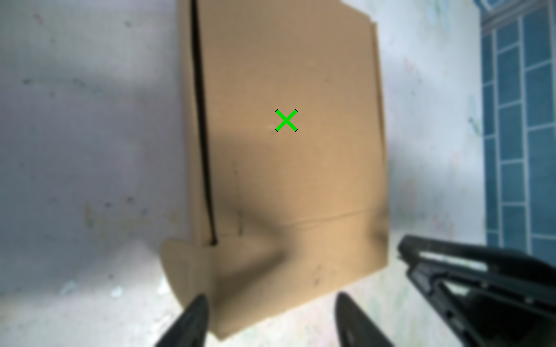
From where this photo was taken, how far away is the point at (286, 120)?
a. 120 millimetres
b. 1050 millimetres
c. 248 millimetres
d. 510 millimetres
a
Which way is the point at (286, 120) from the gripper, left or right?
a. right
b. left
a
